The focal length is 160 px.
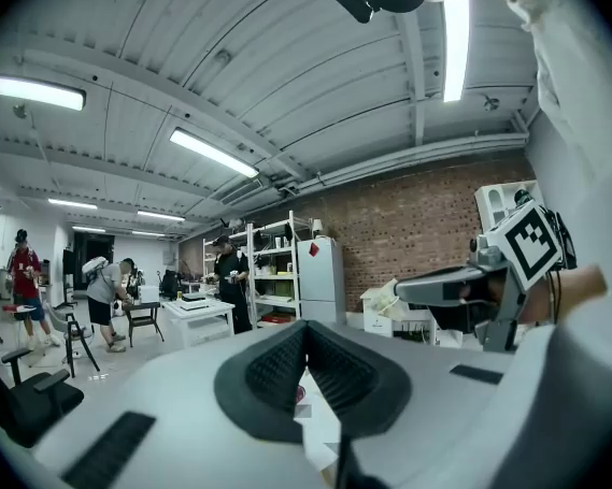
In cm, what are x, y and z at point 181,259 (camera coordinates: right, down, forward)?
(-465.4, 58.9, 515.5)

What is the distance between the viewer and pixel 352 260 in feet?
8.427

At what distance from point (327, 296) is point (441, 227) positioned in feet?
6.144

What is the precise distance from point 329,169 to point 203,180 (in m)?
2.483

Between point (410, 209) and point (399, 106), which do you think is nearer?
point (399, 106)

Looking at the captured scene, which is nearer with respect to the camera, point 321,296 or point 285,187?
point 321,296

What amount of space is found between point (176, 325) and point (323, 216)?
271.4cm

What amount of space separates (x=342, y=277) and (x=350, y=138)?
6.951 feet

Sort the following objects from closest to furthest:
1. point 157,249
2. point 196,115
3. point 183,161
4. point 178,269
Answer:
point 196,115 → point 183,161 → point 157,249 → point 178,269

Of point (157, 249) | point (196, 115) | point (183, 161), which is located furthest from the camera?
point (157, 249)

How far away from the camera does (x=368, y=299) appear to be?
1873 mm

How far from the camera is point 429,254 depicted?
1.971 metres

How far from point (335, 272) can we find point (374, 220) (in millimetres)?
1048

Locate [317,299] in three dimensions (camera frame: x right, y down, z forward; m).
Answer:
(0.162, 0.750, 2.149)

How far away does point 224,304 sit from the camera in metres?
1.676

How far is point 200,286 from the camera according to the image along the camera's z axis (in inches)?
170.18

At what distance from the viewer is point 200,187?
117.39 inches

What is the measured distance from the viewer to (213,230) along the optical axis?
4839mm

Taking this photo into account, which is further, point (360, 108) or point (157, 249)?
point (157, 249)

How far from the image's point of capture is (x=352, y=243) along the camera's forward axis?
258.2 cm

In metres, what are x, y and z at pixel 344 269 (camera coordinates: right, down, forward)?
(0.638, 0.410, 2.622)

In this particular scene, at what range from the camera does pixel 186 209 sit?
13.013ft

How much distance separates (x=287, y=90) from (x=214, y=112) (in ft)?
2.644
